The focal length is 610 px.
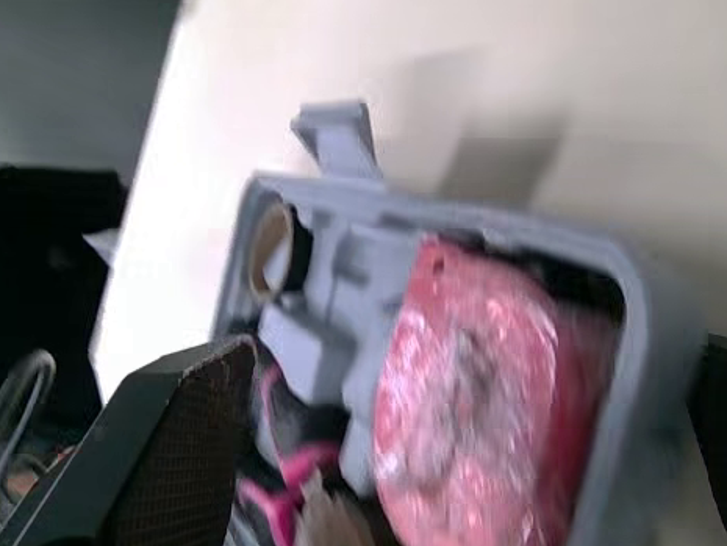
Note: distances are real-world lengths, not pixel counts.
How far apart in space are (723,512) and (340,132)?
124 millimetres

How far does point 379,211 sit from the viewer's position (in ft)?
0.45

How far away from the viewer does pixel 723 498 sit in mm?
77

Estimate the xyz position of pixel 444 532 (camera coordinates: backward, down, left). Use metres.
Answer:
(-0.093, 0.041, -0.013)

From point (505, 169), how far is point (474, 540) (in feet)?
0.28

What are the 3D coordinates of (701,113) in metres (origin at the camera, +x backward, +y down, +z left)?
(-0.097, -0.026, -0.055)

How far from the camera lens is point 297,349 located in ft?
0.59

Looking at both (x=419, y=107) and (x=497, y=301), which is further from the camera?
(x=419, y=107)

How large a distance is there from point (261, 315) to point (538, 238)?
0.14 m

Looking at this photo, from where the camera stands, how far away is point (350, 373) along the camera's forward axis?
0.545ft

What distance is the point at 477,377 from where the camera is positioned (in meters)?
0.09

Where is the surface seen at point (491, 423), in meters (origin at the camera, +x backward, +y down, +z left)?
(-0.089, 0.022, -0.019)

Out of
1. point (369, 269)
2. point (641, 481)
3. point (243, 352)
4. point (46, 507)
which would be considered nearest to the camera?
point (46, 507)

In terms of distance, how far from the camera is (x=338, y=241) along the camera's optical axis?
0.19 m

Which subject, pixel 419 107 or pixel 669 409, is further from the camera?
pixel 419 107

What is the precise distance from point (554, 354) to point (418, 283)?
37mm

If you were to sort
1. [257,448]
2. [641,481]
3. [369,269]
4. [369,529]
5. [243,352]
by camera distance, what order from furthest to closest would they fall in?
[257,448] → [369,269] → [369,529] → [243,352] → [641,481]

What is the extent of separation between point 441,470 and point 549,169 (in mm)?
68

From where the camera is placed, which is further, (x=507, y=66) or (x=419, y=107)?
(x=419, y=107)

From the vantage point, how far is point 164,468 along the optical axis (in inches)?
2.66

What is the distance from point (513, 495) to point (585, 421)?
0.01m

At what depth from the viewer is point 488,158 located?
0.15 metres

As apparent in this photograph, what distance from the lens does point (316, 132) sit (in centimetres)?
17.6
